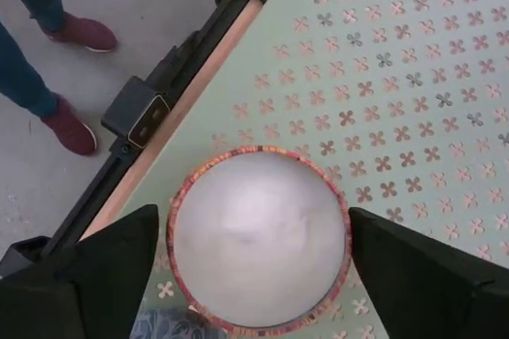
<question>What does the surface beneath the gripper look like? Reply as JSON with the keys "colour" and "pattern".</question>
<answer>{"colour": "pale green", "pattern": "rows of small cross shapes"}</answer>
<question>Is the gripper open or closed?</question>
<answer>Partly open, with its fingers around an object.</answer>
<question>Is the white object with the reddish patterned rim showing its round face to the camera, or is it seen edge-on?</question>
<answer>Its round white face is turned toward the camera.</answer>
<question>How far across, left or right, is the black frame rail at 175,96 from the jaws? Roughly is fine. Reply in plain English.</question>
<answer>Something like 5 cm to the left.</answer>
